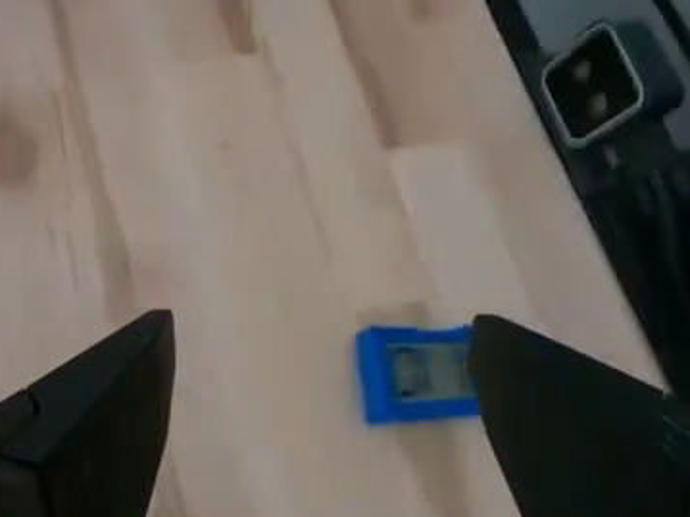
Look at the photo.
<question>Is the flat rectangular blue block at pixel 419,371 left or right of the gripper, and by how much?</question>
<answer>4.5 centimeters right</answer>
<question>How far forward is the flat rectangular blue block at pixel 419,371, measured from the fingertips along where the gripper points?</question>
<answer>approx. 10.3 centimeters</answer>
